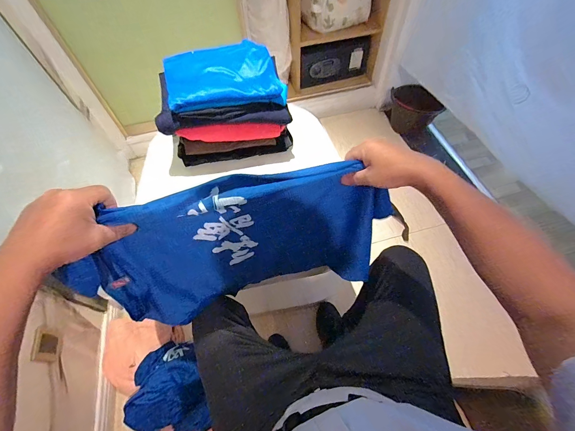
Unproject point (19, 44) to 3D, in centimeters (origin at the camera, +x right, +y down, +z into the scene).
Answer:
(-92.2, -59.0, 93.9)

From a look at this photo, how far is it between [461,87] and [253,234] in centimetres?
126.2

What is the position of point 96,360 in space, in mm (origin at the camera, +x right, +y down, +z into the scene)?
(-660, 501, 943)

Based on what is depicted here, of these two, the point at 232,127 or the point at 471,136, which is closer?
the point at 232,127

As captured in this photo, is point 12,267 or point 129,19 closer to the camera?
point 12,267

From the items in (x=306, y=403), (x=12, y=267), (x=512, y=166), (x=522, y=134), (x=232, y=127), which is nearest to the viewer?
(x=12, y=267)

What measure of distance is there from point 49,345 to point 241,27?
1.39 metres

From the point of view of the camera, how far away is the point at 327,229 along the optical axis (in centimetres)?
58.4

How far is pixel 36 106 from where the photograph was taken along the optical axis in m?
0.91

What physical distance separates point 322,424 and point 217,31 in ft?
4.89

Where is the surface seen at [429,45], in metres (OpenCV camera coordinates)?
(0.694, -0.835, 1.336)

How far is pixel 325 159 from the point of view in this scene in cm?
77.9

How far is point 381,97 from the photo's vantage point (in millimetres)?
1728

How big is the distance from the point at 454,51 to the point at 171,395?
177.5cm

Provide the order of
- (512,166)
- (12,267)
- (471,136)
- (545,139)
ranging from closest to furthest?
(12,267) < (545,139) < (512,166) < (471,136)

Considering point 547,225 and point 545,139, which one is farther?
point 547,225

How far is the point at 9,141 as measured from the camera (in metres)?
0.79

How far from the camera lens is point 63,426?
76.7 cm

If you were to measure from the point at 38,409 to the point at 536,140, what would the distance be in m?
1.72

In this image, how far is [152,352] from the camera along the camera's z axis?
975mm

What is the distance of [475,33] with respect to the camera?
1.09 m

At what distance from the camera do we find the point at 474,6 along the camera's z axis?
3.466 ft
